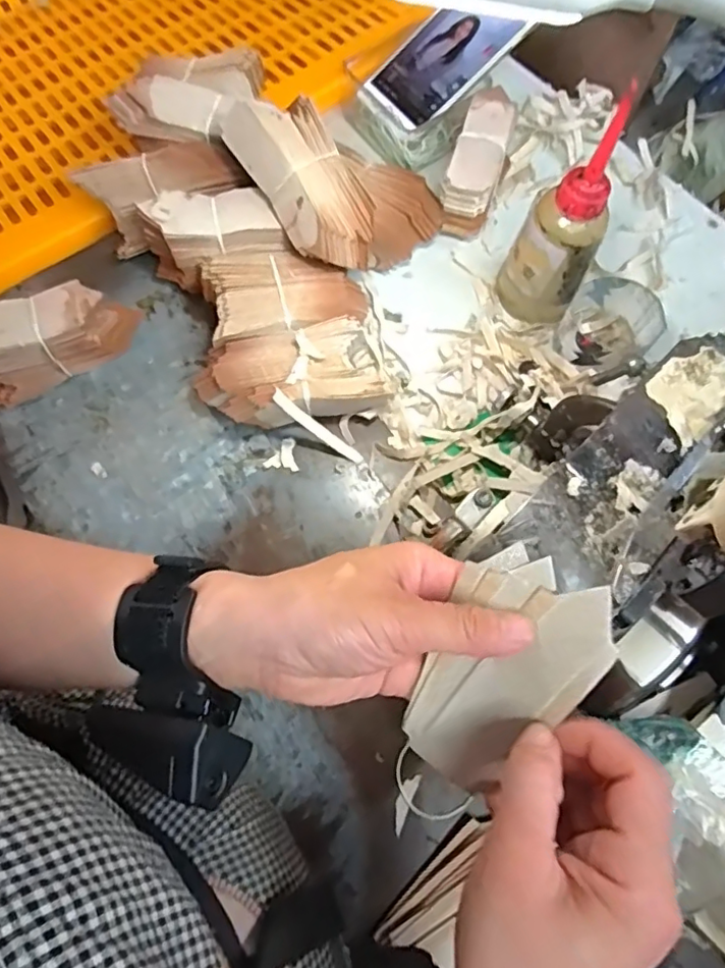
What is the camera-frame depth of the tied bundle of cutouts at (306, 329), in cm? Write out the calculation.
Edges: (195, 382), (391, 383)
Actual size across the view ≈ 15.3 cm
Size in the image = √((391 − 195)² + (383 − 382)²) = 196 px
Focal length ≈ 590 px
Distance from the camera = focal length × actual size ÷ size in the image = 590 × 15.3 ÷ 196 = 46.1 cm
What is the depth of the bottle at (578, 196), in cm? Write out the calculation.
Edges: (636, 82), (515, 318)
Actual size across the view ≈ 18.9 cm
Size in the image = √((636 − 515)² + (318 − 82)²) = 265 px
Distance from the camera = focal length × actual size ÷ size in the image = 590 × 18.9 ÷ 265 = 42.1 cm
